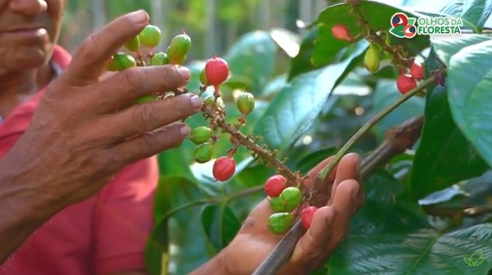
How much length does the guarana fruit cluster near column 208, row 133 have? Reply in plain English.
I'd guess 7.4 inches.

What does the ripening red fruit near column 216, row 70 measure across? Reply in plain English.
Approximately 0.7 inches.

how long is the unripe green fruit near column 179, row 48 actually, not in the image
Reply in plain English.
It's 0.9 inches long.

